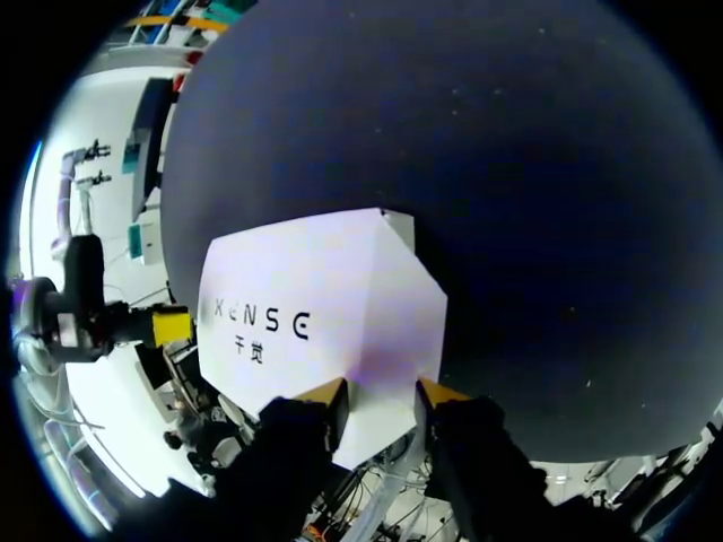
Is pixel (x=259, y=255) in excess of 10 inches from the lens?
No.
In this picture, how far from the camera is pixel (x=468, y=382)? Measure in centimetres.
15.4 centimetres.
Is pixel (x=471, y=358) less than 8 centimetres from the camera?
No.
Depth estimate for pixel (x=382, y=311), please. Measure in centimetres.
11.0 centimetres.
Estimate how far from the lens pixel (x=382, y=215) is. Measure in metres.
0.114 metres.
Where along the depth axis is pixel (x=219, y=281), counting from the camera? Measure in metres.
0.173 metres.
